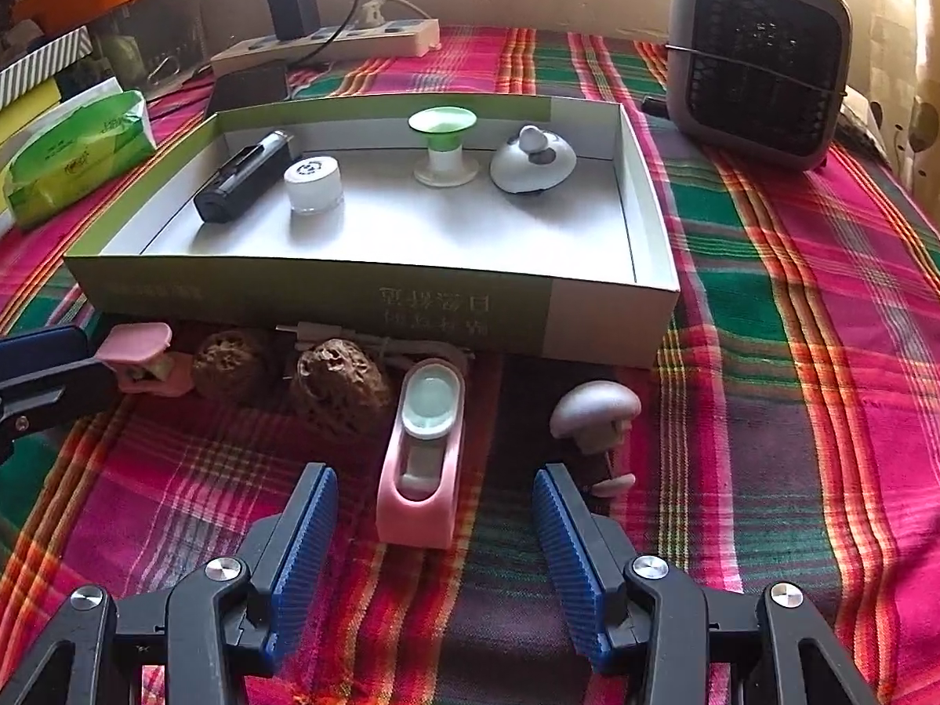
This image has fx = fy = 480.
Sweeping a sheet leftward across the whole view, which ends up covered first: the small grey mushroom at (597,413) or the pink clip at (419,487)? Answer: the small grey mushroom
Which direction, right or left, in the image should the pink clip at (419,487) be carried to place it onto the small grey mushroom at (597,413)? Answer: right
Would lifting the box at (327,267) straight up in the picture leave it on the right side of the image? Answer: no
